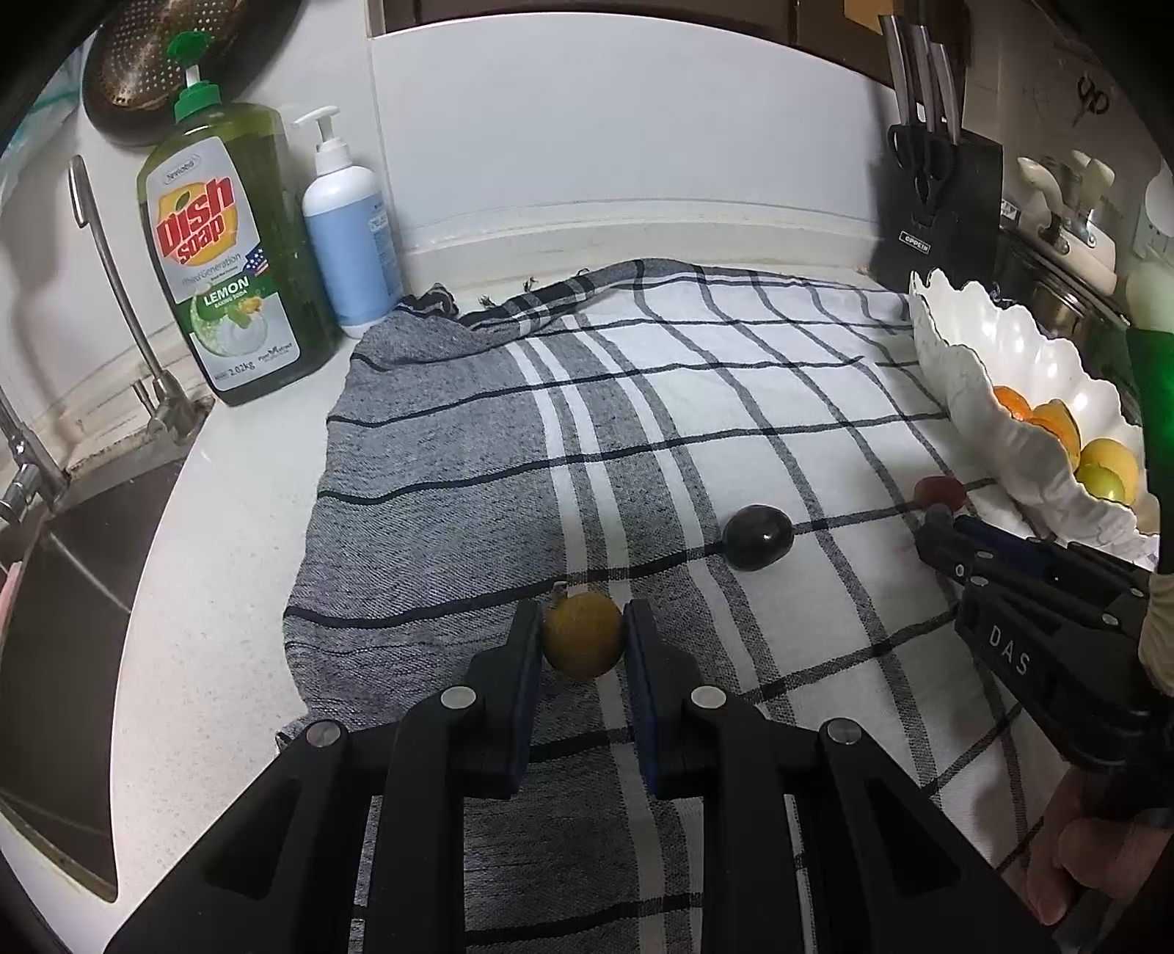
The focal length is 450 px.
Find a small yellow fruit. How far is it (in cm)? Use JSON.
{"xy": [582, 635], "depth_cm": 10.6}
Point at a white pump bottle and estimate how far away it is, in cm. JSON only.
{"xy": [345, 235], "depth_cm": 24.2}
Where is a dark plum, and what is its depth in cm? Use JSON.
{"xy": [757, 536], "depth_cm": 15.8}
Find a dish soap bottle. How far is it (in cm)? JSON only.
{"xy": [227, 257], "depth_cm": 18.9}
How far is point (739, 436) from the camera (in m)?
0.220
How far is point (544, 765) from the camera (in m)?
0.124
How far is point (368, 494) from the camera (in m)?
0.197
